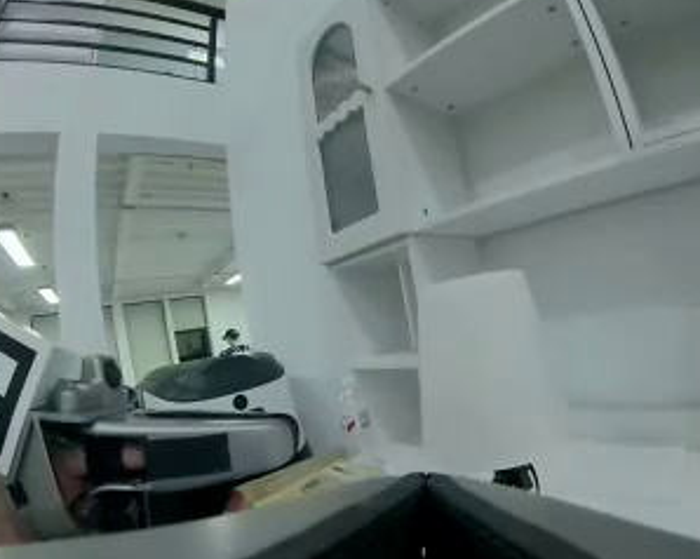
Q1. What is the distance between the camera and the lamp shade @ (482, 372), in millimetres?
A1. 289 millimetres

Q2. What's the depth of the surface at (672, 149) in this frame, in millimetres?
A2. 317 millimetres

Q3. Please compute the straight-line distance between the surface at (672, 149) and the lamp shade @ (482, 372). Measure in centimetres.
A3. 37.5 centimetres

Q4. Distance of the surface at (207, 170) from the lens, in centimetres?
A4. 295.1 centimetres

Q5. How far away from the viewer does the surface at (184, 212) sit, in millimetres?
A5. 3637 millimetres

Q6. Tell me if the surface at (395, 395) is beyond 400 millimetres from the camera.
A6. yes

